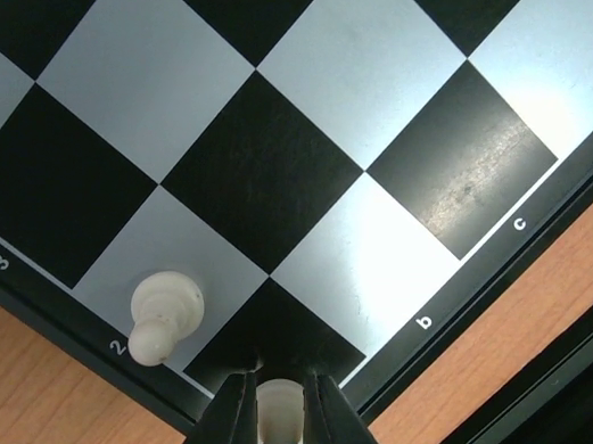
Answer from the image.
How far does the spot at x=318, y=181 sit from the spot at x=32, y=437? Report lengths in millimeters.
Answer: 108 mm.
What's the depth to the spot at x=224, y=350? Report lengths in millimeters.
Answer: 103 mm.
does the spot at x=479, y=10 sit closer to the lens than the spot at x=566, y=305 does
Answer: Yes.
From this vantage point, how far off is the spot at x=47, y=281? Report lengths in millimeters.
Answer: 96 mm.
what depth is the spot at x=32, y=437 at
Report lengths in millimeters.
Answer: 119 mm.
